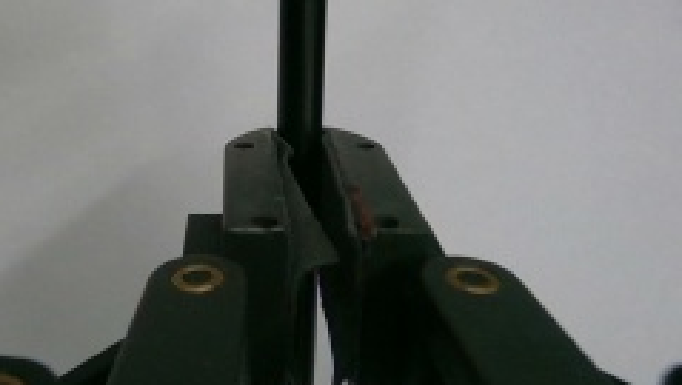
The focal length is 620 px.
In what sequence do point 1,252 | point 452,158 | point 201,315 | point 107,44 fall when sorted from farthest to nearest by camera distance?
point 452,158 → point 107,44 → point 1,252 → point 201,315

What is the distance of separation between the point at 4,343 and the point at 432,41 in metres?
0.145

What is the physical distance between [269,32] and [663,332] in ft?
0.448

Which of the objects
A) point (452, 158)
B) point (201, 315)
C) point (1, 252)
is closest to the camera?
point (201, 315)

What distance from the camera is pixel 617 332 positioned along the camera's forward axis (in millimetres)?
183

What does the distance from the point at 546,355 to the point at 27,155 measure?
12.1cm

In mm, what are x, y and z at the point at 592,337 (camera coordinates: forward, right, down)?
(179, 65, 38)

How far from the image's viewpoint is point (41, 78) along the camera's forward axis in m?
0.144

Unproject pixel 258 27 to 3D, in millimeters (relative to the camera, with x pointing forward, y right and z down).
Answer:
(173, -24, -47)

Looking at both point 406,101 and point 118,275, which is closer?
point 118,275

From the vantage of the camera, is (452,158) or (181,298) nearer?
(181,298)

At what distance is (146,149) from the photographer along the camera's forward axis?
0.149 m

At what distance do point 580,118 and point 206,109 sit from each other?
118mm

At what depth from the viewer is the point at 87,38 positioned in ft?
0.500

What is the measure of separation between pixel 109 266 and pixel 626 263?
0.471 feet

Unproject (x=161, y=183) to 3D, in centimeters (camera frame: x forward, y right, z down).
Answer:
(14.8, -4.4, -0.2)

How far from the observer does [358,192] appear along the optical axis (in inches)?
3.36

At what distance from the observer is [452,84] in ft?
0.628

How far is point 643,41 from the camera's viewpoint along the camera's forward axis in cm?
22.9

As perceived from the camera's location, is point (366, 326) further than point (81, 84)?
No

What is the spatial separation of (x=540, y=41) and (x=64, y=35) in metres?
0.149

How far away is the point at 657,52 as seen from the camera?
0.230 metres

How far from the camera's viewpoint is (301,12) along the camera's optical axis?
3.24 inches
